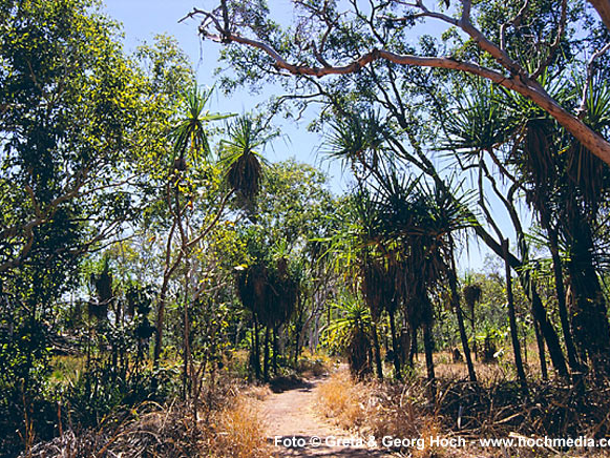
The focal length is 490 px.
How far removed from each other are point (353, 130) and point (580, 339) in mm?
5621

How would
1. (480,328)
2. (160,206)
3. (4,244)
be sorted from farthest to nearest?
(480,328)
(160,206)
(4,244)

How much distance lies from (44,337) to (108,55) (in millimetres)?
5602

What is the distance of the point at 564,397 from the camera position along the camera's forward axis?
21.9 ft

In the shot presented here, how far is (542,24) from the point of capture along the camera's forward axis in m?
10.2

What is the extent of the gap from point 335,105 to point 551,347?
7202mm

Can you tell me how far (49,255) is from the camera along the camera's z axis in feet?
30.9

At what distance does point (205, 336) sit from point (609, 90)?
7.21 m

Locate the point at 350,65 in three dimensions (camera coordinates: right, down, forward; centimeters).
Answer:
(65, -235, 702)

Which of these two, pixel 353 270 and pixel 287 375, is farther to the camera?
pixel 287 375

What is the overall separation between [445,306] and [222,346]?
14.1 ft

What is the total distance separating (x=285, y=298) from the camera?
1775 cm

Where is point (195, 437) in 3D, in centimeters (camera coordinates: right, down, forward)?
(-128, 245, 576)

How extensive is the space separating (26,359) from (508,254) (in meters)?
8.83

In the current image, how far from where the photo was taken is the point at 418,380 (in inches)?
353

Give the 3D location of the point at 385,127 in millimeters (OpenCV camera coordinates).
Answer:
(1781, -2230, 10704)

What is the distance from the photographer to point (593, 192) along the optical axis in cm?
718

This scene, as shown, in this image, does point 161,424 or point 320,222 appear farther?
point 320,222

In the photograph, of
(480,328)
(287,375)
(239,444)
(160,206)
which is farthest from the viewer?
(480,328)

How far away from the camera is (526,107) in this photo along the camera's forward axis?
7.85 m

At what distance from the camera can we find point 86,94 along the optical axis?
9.61m

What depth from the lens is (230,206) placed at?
55.1 feet

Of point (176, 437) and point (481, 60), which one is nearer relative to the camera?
point (176, 437)
